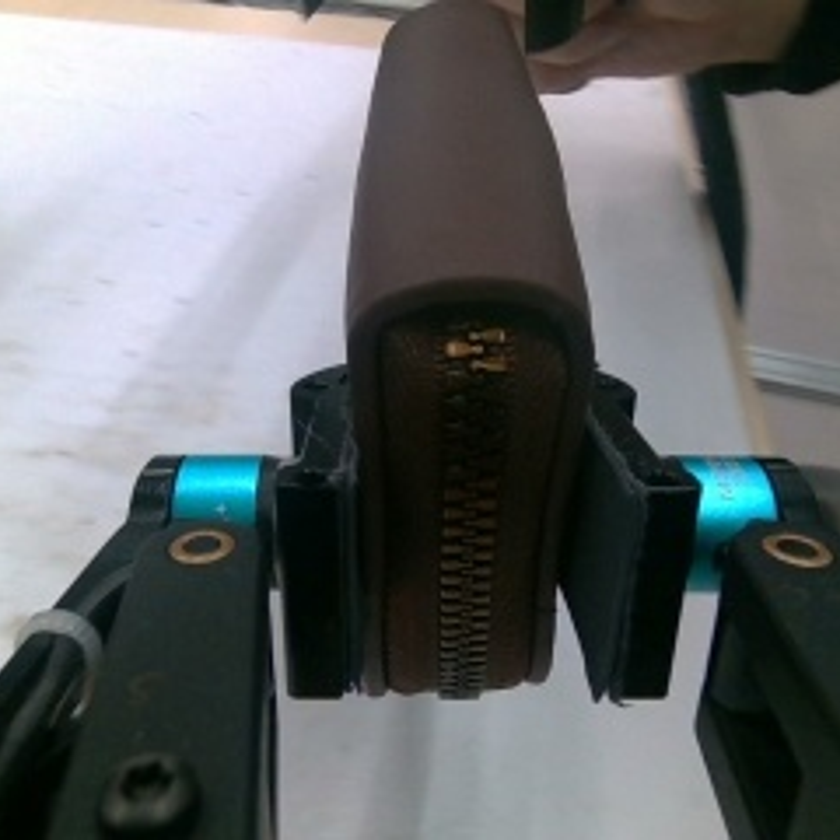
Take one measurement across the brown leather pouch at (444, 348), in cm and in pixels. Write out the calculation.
Physical size ~ 2.5 cm
Edges: (348, 348), (589, 348)
Apparent size = 589 - 348 = 241 px
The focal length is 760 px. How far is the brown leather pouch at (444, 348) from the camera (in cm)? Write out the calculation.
Depth = focal length * physical size / apparent size = 760 * 2.5 / 241 = 7.9 cm
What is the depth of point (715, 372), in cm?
26.1
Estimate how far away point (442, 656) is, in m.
0.096
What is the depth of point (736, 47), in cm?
27.5
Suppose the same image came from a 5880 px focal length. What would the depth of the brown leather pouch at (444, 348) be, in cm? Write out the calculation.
Depth = focal length * physical size / apparent size = 5880 * 2.5 / 241 = 61.0 cm
